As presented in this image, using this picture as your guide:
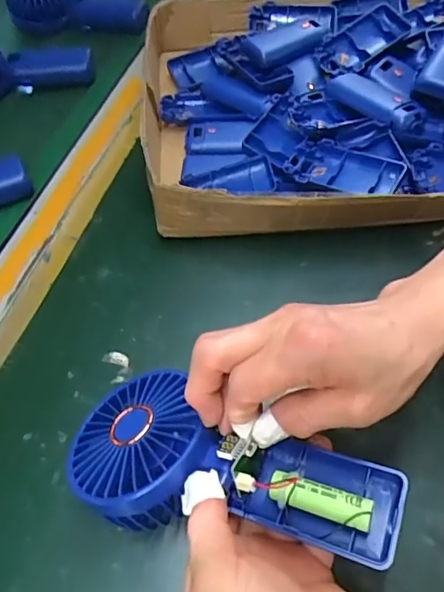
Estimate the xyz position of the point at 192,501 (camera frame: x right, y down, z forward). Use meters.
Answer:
(-0.014, 0.098, 0.237)

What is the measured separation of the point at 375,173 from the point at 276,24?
268mm

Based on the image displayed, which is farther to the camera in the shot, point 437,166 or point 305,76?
point 305,76

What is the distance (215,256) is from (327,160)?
0.13m

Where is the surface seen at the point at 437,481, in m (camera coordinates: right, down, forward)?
(0.132, 0.113, 0.304)

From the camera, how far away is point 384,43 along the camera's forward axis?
19.52 inches

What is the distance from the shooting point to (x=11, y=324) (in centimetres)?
38.4

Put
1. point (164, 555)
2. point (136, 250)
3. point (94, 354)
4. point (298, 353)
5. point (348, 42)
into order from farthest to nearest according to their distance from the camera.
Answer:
point (348, 42), point (136, 250), point (94, 354), point (164, 555), point (298, 353)

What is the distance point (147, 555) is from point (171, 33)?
52.7 centimetres

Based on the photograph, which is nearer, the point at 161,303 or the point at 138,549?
the point at 138,549

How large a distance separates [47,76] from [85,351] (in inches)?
14.55

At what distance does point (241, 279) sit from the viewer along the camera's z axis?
398 mm

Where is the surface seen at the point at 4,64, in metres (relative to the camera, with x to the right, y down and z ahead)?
(-0.247, -0.263, 0.562)

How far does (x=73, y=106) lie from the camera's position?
0.60 meters

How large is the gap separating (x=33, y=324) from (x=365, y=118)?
1.091 feet

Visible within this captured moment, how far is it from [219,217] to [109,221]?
108mm

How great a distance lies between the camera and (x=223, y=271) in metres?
0.40

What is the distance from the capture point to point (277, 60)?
0.51 metres

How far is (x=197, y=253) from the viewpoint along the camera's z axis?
414 millimetres

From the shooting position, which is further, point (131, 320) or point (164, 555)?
point (131, 320)

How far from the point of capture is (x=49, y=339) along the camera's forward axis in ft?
1.23

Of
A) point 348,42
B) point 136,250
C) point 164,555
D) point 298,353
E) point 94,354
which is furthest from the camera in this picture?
point 348,42

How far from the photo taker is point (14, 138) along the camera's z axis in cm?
62.8
